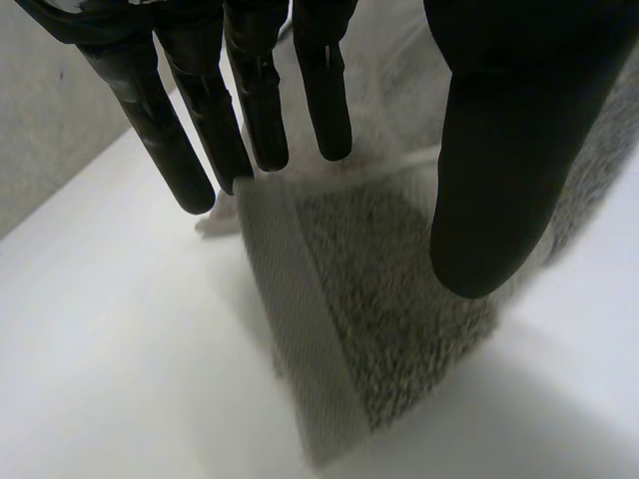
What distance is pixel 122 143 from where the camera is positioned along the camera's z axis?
53.4 cm

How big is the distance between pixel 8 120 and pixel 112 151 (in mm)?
121

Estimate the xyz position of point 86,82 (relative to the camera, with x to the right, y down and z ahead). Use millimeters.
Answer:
(-313, -215, 519)

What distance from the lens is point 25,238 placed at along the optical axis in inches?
19.17

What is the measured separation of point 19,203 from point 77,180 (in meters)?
0.086

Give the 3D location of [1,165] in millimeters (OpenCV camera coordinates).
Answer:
(-414, -101, 504)

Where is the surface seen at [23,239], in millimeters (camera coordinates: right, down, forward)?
(-372, -5, 486)

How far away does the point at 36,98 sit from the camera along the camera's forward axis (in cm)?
49.7

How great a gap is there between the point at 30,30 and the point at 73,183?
0.186 m

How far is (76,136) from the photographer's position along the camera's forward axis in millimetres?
537

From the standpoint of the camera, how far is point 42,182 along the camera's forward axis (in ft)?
1.757

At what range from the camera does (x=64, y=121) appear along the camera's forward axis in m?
0.523

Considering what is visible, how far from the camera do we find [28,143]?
1.676 ft

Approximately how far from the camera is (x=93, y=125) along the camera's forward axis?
54.3 centimetres

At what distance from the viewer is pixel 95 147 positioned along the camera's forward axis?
1.816ft
